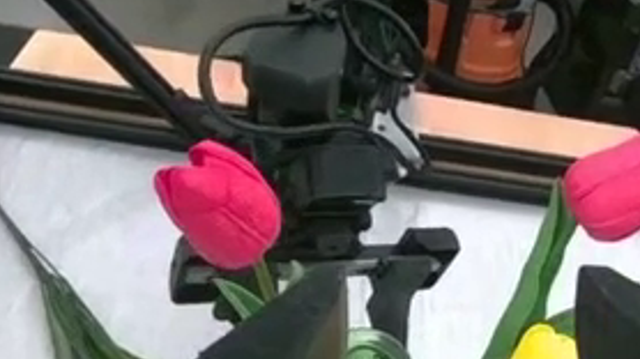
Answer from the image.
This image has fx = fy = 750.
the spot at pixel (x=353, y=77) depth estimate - 0.5 m.
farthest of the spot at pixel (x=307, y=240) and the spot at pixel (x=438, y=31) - The spot at pixel (x=438, y=31).
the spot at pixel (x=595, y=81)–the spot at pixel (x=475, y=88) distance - 0.4 m.
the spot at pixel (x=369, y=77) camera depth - 0.5 m.
